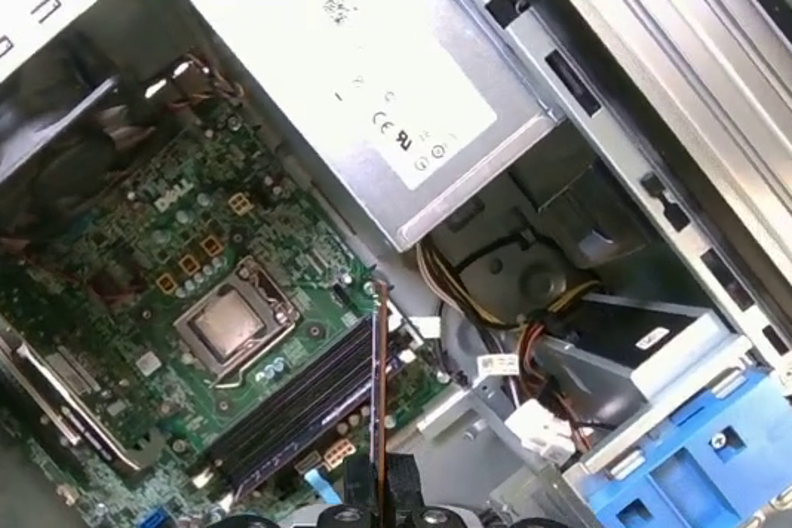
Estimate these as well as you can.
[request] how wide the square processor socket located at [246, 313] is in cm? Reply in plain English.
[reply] Maybe 6.6 cm.
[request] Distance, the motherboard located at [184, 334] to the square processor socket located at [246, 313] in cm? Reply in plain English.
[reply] Somewhere around 4.1 cm.
